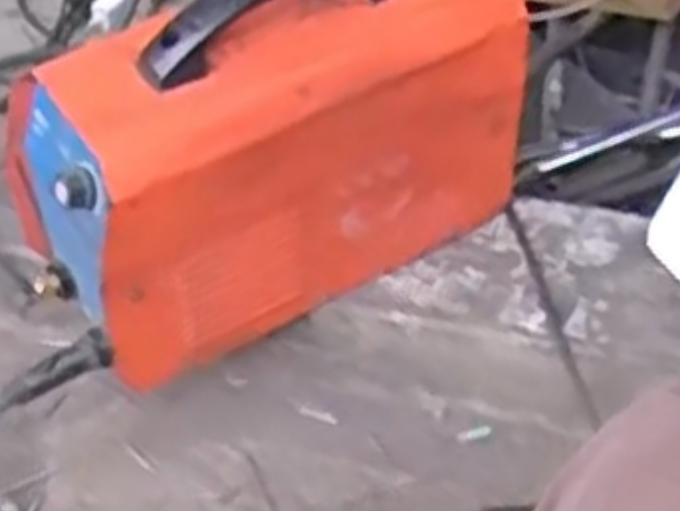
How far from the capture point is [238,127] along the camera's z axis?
855 mm

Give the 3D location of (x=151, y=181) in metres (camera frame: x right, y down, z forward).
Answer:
(-0.112, -0.044, 0.836)

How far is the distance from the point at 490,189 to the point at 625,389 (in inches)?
6.73

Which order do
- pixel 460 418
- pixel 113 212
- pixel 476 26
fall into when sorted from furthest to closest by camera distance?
pixel 460 418 > pixel 476 26 > pixel 113 212

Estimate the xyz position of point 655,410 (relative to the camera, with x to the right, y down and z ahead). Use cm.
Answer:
(10.2, 5.1, 45.9)

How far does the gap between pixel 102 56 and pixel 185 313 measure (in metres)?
0.17

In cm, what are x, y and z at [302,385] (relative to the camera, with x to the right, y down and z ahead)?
(-2.9, 10.0, 107.4)

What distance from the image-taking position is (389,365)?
1.02m

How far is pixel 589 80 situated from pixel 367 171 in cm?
84.9

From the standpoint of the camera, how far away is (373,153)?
912 millimetres

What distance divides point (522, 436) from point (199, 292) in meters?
0.28

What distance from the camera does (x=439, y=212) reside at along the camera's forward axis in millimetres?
1009

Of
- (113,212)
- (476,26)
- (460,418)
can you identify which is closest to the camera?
(113,212)

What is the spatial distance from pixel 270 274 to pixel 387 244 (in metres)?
0.10

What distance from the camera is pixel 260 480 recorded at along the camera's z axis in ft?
3.35

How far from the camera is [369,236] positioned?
97.5 cm

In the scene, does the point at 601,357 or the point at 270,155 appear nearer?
the point at 270,155

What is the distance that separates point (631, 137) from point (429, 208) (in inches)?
17.42

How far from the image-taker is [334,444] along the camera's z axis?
1045mm

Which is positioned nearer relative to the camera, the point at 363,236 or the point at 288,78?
the point at 288,78

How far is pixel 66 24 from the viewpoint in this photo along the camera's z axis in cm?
184.2

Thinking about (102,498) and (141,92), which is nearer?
(141,92)

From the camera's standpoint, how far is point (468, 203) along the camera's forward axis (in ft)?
3.34
